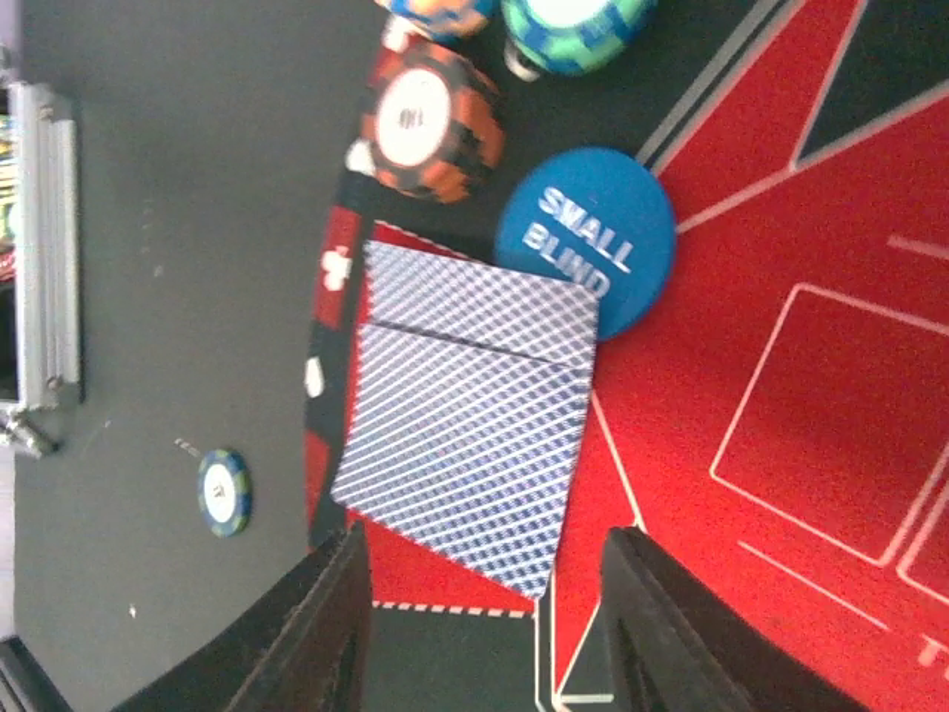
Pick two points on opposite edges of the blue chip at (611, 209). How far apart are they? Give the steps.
Real span ~ 3.2 cm
Opposite edges: (561, 278), (642, 168)
Apparent span = sqrt((642 - 561)**2 + (278 - 168)**2) = 137 px
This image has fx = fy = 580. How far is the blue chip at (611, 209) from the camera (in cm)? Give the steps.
Depth = focal length * real span / apparent span = 580 * 3.2 / 137 = 13.5 cm
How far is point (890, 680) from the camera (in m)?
0.109
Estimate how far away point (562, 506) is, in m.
0.152
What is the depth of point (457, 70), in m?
0.152
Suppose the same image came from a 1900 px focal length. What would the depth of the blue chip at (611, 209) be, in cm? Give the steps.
Depth = focal length * real span / apparent span = 1900 * 3.2 / 137 = 44.4 cm
